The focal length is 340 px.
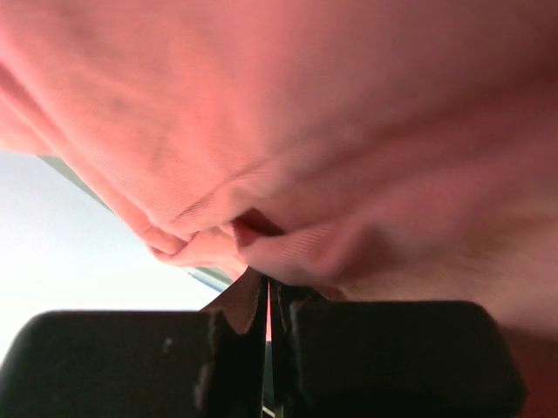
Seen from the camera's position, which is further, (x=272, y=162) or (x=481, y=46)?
(x=272, y=162)

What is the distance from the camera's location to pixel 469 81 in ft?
0.23

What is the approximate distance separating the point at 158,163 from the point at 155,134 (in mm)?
11

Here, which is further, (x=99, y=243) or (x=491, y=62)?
(x=99, y=243)

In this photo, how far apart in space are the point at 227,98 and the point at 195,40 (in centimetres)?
1.6

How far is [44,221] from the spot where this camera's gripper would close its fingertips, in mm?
427

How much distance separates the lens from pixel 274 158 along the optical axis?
99 millimetres

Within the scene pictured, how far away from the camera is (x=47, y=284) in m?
0.46

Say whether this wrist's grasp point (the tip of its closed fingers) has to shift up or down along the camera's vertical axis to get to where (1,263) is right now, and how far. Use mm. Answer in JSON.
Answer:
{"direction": "down", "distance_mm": 48}

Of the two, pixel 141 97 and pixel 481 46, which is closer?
pixel 481 46

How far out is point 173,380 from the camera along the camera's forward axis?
2.9cm

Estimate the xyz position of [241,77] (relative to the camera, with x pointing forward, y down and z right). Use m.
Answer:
(0.088, -0.035, -0.010)

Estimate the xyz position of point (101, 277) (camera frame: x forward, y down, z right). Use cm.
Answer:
(50.5, 9.9, -26.5)

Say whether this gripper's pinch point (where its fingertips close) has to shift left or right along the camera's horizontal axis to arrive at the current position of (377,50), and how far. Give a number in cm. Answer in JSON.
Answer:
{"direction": "right", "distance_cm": 2.4}

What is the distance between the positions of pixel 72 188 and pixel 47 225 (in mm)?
58

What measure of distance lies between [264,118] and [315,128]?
0.56 inches

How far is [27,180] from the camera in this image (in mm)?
428

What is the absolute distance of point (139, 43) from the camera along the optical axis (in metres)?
0.09

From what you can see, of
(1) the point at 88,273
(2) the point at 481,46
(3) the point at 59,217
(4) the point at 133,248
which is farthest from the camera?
(4) the point at 133,248

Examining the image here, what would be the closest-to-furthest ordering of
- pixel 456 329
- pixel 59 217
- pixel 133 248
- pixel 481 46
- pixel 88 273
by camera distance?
pixel 456 329
pixel 481 46
pixel 59 217
pixel 88 273
pixel 133 248

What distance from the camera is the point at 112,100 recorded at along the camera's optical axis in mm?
112

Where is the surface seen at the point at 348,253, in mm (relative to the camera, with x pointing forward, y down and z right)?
(106, 13, 21)

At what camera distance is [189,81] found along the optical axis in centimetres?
9.7

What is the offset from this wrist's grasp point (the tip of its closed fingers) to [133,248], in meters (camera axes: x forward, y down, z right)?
(0.380, 0.040, -0.223)

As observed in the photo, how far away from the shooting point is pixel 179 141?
0.11m
